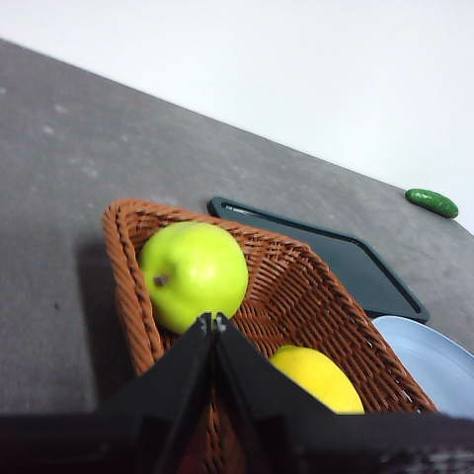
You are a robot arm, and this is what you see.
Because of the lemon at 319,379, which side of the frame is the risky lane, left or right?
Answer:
right
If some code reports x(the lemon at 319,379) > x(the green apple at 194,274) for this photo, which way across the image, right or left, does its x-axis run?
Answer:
right
